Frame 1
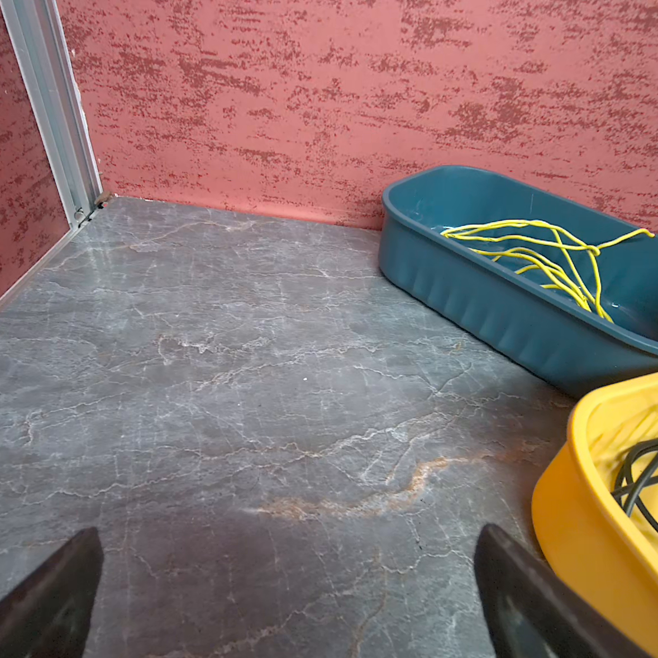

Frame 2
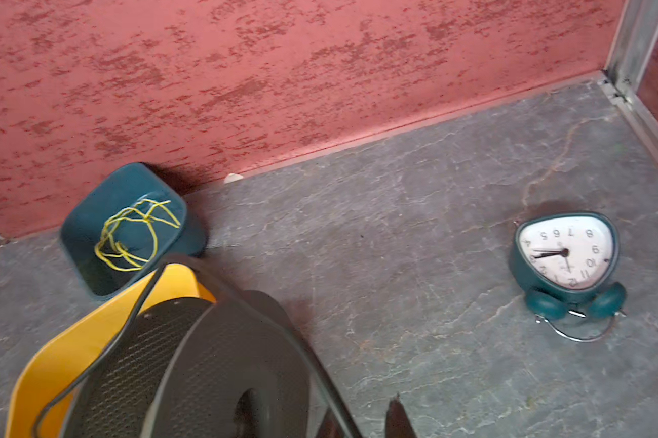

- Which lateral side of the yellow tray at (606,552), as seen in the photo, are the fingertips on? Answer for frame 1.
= left
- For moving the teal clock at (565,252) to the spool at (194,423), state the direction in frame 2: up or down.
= down
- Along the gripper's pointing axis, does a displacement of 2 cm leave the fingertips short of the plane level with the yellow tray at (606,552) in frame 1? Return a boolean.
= True
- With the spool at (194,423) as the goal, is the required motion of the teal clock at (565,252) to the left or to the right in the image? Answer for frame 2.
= left
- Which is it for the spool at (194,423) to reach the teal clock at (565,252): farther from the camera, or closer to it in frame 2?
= farther
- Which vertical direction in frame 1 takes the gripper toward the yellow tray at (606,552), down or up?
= down
